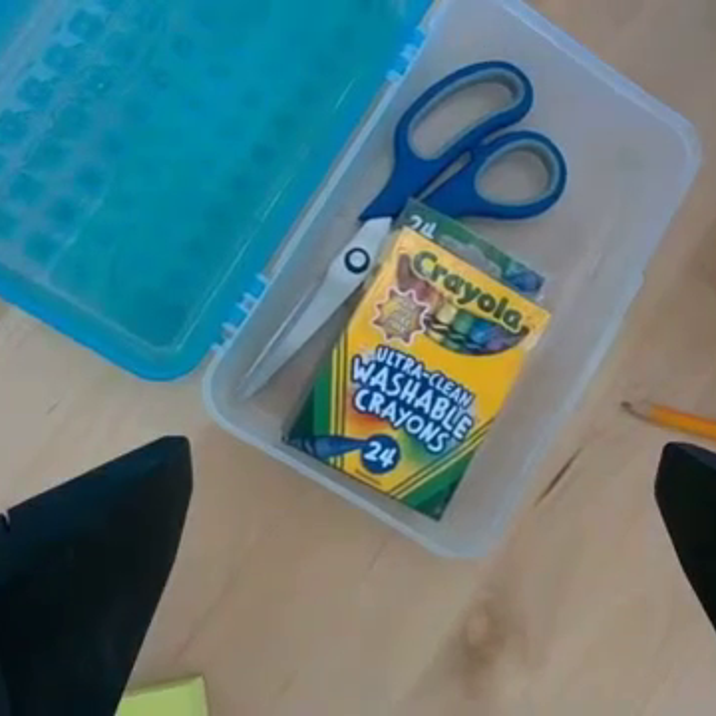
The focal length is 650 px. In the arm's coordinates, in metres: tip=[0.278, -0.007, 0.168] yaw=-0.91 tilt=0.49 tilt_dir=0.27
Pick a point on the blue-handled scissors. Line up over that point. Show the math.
Blue-handled scissors: pixel (450, 162)
Where the gripper would land: (318, 453)
Offset right in the image ≈ 0.061 m
Offset up in the image ≈ 0.130 m
Image right, in the arm's axes = (cos(yaw), sin(yaw)) = (cos(-0.91), sin(-0.91)) = (0.614, -0.790)
Image up, in the arm's axes = (-sin(yaw), cos(yaw)) = (0.790, 0.614)
Move = offset right × image right + offset up × image up = 0.061 × (0.614, -0.790) + 0.130 × (0.790, 0.614) = (0.140, 0.032) m
Goal = tip + move = (0.278, -0.007) + (0.140, 0.032) = (0.418, 0.025) m
Length of the move = √(0.140² + 0.032²) = 0.144 m
Lined up before the move (within 0.02 m)? 0.144 ≥ 0.02, so no
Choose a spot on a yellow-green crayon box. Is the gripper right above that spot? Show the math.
Yellow-green crayon box: pixel (418, 368)
Where the gripper would land: (318, 453)
Offset right in the image ≈ 0.039 m
Offset up in the image ≈ 0.033 m
Image right, in the arm's axes = (cos(yaw), sin(yaw)) = (cos(-0.91), sin(-0.91)) = (0.614, -0.790)
Image up, in the arm's axes = (-sin(yaw), cos(yaw)) = (0.790, 0.614)
Move = offset right × image right + offset up × image up = 0.039 × (0.614, -0.790) + 0.033 × (0.790, 0.614) = (0.050, -0.011) m
Goal = tip + move = (0.278, -0.007) + (0.050, -0.011) = (0.328, -0.018) m
Length of the move = √(0.050² + (-0.011)²) = 0.051 m
Lined up (within 0.02 m)? 0.051 ≥ 0.02, so no
